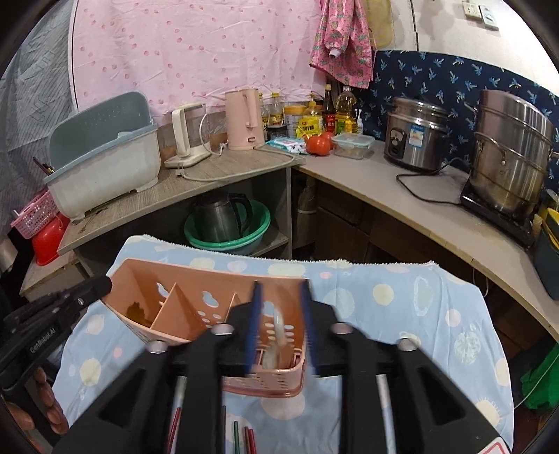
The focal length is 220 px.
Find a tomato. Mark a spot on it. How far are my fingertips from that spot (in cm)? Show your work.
Where the fingertips would meet: pixel (283, 294), depth ≈ 12.9 cm
Tomato: pixel (318, 143), depth ≈ 74.9 cm
Forward = object depth − fingertip depth = 74.9 − 12.9 = 62.0 cm
Right of the fingertips ≈ 13.7 cm
Down from the fingertips ≈ -37.6 cm
Distance = √(forward² + right² + down²) = √(62.0² + 13.7² + (-37.6)²) = 73.8 cm
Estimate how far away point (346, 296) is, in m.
0.29
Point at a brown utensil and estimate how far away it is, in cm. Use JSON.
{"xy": [138, 311], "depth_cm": 19.3}
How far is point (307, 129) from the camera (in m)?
0.83
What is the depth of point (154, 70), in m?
0.52
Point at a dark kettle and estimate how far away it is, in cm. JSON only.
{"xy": [224, 220], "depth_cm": 76.2}
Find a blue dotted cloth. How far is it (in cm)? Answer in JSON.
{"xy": [402, 314], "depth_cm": 26.0}
